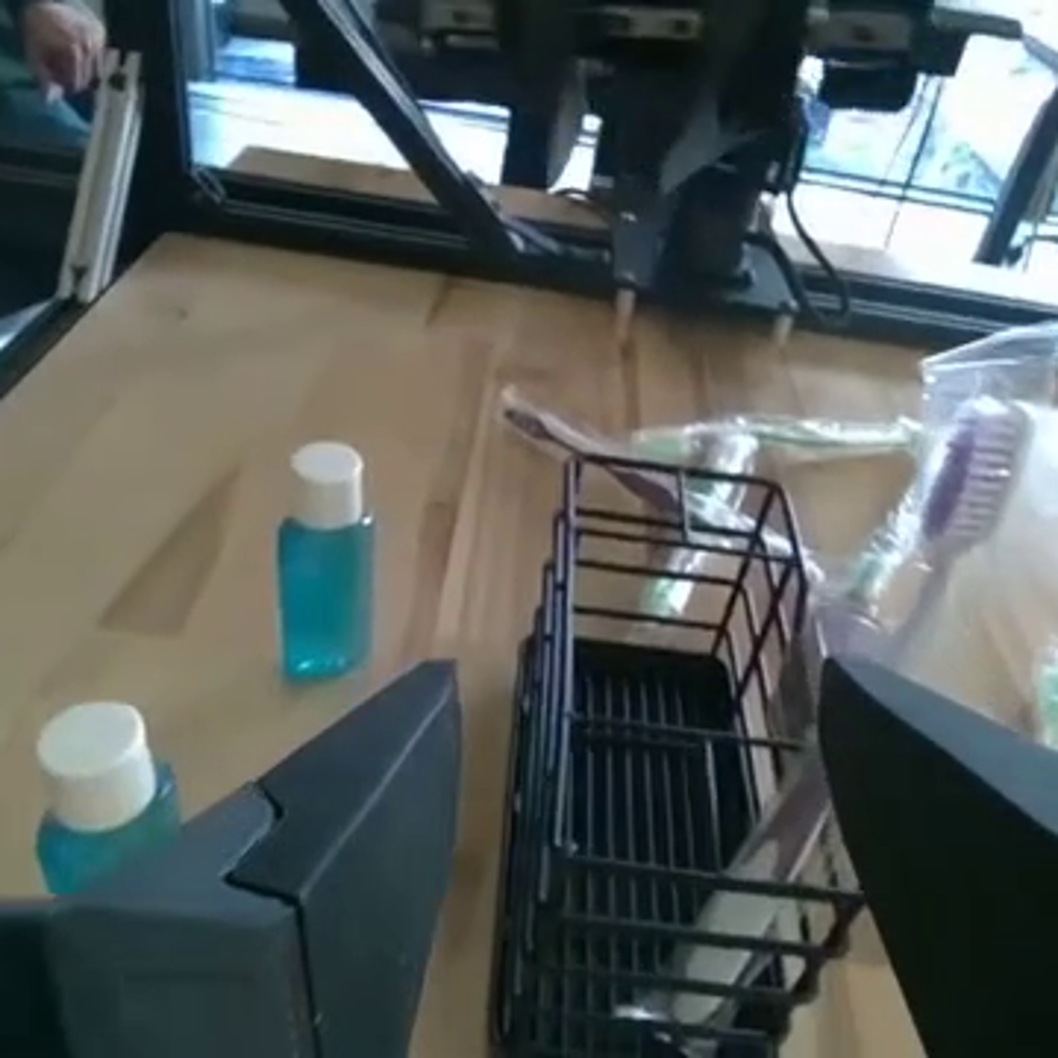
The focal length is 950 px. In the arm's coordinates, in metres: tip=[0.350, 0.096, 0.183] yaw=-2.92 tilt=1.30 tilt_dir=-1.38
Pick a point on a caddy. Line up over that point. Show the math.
Caddy: at (671, 733)
Spot straight below the gripper: below the picture
Offset right in the picture ≈ 0.043 m
Offset up in the picture ≈ 0.148 m
Picture right, in the arm's axes = (cos(yaw), sin(yaw)) = (cos(-2.92), sin(-2.92)) = (-0.976, -0.220)
Picture up, in the arm's axes = (-sin(yaw), cos(yaw)) = (0.220, -0.976)
Move = offset right · picture right + offset up · picture up = 0.043 · (-0.976, -0.220) + 0.148 · (0.220, -0.976) = (-0.009, -0.154) m
Goal = tip + move = (0.350, 0.096) + (-0.009, -0.154) = (0.341, -0.058) m
Distance to move = √((-0.009)² + (-0.154)²) = 0.154 m
Already lined up (within 0.02 m)? 0.154 ≥ 0.02, so no
